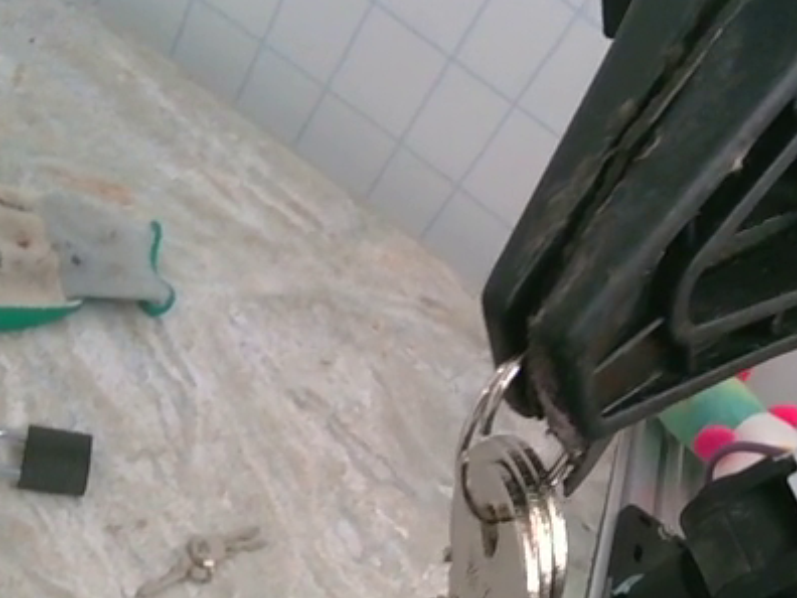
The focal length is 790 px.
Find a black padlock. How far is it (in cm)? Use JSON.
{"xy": [53, 466], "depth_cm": 35.7}
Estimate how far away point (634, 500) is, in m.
0.597
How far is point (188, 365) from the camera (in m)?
0.449
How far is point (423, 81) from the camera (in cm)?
66.8
